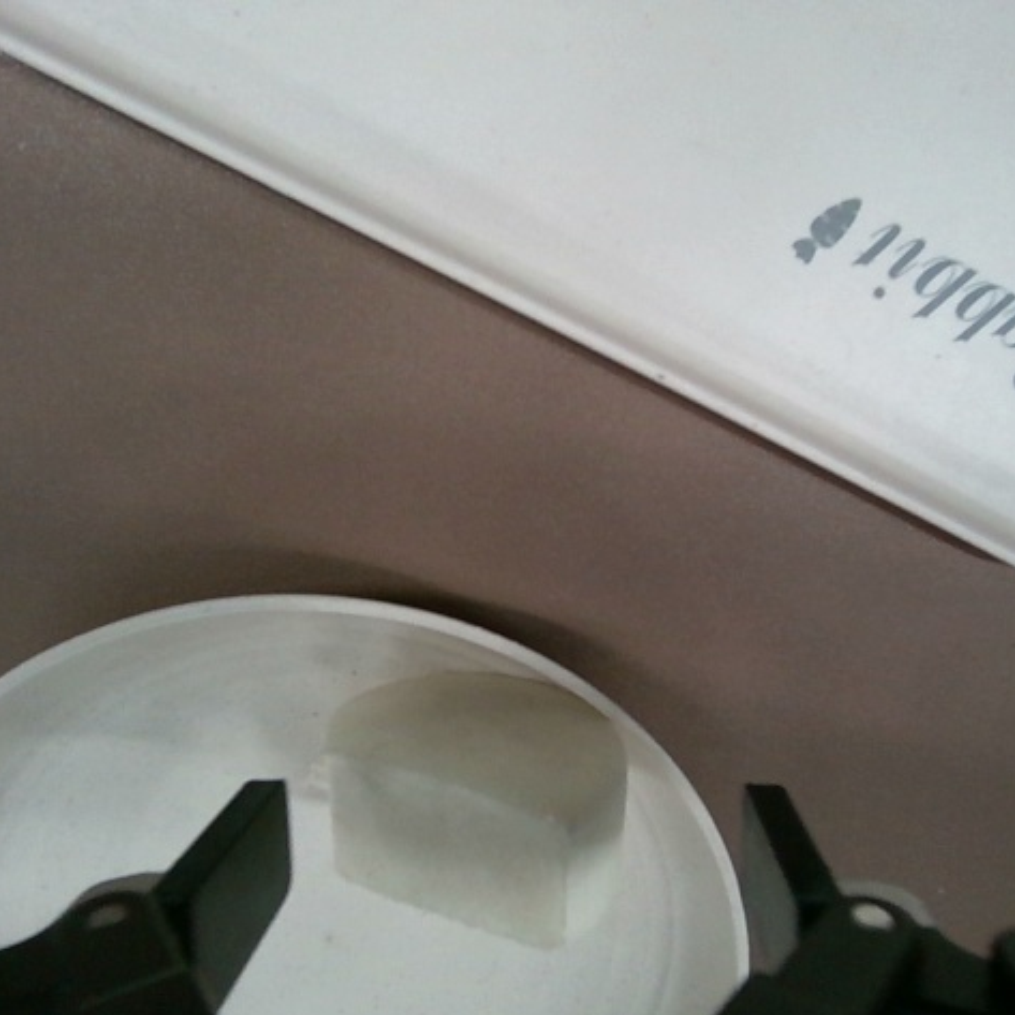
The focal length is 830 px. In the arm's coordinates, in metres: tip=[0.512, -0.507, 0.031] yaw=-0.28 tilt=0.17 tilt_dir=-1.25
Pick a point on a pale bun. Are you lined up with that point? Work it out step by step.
Pale bun: at (481, 801)
Where the gripper would land: (514, 838)
Offset right in the image ≈ -0.006 m
Offset up in the image ≈ 0.013 m
Image right, in the arm's axes = (cos(yaw), sin(yaw)) = (cos(-0.28), sin(-0.28)) = (0.961, -0.276)
Image up, in the arm's axes = (-sin(yaw), cos(yaw)) = (0.276, 0.961)
Move = offset right × image right + offset up × image up = -0.006 × (0.961, -0.276) + 0.013 × (0.276, 0.961) = (-0.002, 0.014) m
Target = tip + move = (0.512, -0.507) + (-0.002, 0.014) = (0.510, -0.493) m
Length of the move = √((-0.002)² + 0.014²) = 0.014 m
Lined up (within 0.02 m)? 0.014 < 0.02, so yes
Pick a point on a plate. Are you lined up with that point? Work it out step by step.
Plate: at (108, 814)
Where the gripper would land: (514, 838)
Offset right in the image ≈ -0.090 m
Offset up in the image ≈ -0.005 m (measured in the arm's xy plane; from this camera angle, the point appears above the landing spot)
Image right, in the arm's axes = (cos(yaw), sin(yaw)) = (cos(-0.28), sin(-0.28)) = (0.961, -0.276)
Image up, in the arm's axes = (-sin(yaw), cos(yaw)) = (0.276, 0.961)
Move = offset right × image right + offset up × image up = -0.090 × (0.961, -0.276) + (-0.005) × (0.276, 0.961) = (-0.088, 0.020) m
Target = tip + move = (0.512, -0.507) + (-0.088, 0.020) = (0.424, -0.487) m
Length of the move = √((-0.088)² + 0.020²) = 0.090 m
Lined up (within 0.02 m)? 0.090 ≥ 0.02, so no
